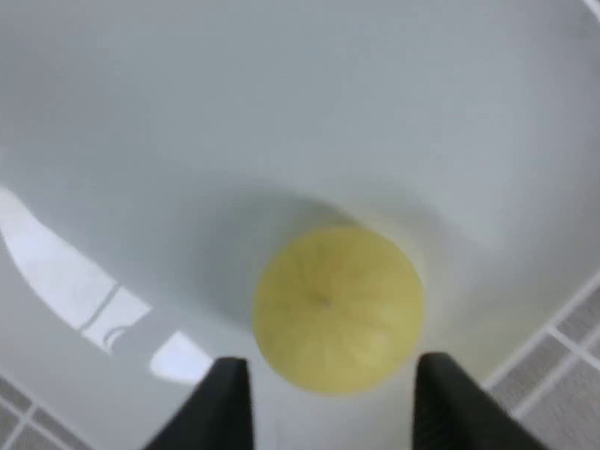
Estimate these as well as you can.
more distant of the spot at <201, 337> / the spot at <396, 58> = spot at <201, 337>
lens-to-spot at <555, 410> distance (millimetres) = 97
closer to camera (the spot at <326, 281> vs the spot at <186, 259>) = spot at <326, 281>
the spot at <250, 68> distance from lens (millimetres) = 214
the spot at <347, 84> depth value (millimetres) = 209
